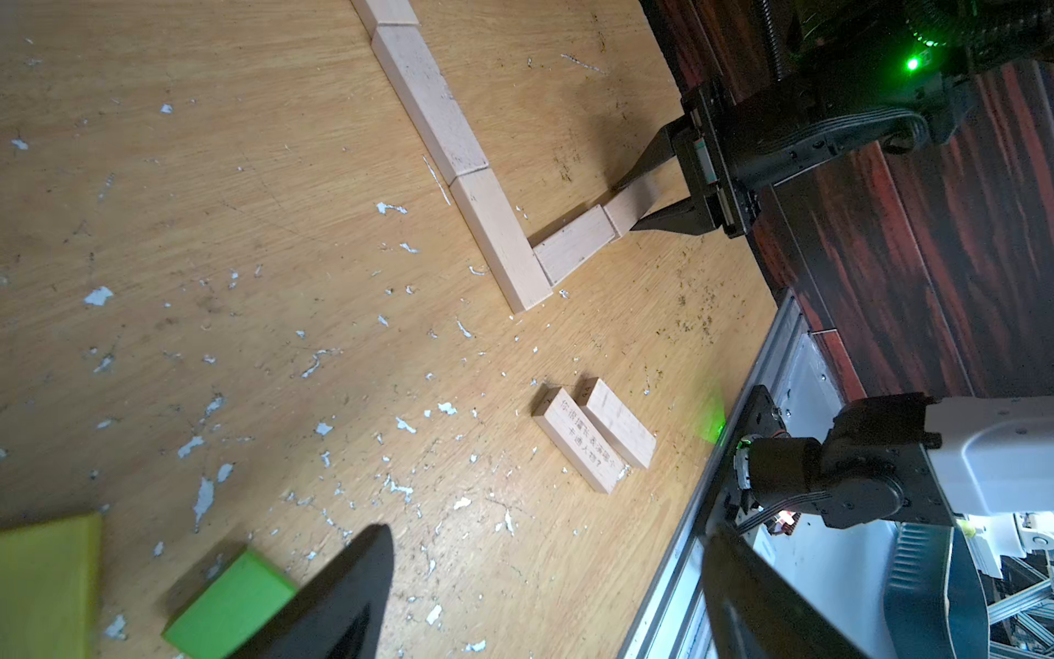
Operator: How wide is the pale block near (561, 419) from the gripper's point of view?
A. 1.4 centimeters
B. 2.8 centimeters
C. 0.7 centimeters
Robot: B
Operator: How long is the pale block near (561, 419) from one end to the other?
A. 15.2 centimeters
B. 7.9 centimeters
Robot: B
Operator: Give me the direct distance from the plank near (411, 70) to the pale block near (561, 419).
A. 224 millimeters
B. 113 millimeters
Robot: A
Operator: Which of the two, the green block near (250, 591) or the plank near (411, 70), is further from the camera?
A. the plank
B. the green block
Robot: A
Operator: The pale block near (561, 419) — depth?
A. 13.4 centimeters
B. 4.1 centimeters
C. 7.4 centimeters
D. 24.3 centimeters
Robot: D
